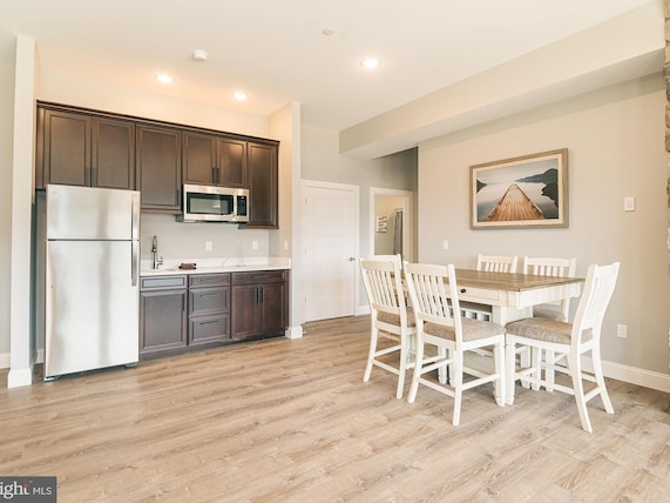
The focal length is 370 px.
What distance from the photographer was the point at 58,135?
11.5 feet

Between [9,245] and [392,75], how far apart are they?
398cm

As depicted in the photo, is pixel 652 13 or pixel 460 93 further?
pixel 460 93

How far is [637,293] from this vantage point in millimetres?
2862

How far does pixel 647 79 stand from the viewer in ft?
9.12

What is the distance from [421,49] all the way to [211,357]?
3.47 meters

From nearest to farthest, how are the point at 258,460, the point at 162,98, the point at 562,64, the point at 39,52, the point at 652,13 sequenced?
the point at 258,460 < the point at 652,13 < the point at 562,64 < the point at 39,52 < the point at 162,98

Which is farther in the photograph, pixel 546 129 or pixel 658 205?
pixel 546 129

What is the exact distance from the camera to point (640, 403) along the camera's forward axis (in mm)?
2509

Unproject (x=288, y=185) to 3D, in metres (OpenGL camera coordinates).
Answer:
(-0.57, 0.82, -4.60)

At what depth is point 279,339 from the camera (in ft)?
14.6

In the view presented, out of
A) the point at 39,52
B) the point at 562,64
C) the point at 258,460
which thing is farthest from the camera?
the point at 39,52

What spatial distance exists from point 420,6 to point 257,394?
306cm

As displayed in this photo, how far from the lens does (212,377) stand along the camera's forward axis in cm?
320

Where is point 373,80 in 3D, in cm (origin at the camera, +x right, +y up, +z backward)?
(40, 174, -377)

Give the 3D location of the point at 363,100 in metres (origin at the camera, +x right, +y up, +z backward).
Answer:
(0.33, 1.75, -4.29)

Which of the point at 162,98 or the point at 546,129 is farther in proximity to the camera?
the point at 162,98

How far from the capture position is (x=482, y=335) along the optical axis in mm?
2441

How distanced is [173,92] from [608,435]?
16.2 feet

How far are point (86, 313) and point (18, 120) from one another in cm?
165

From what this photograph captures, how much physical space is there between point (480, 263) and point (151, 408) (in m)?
3.13

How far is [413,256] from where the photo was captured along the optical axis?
6.23 metres

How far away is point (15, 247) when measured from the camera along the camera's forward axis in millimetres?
3108
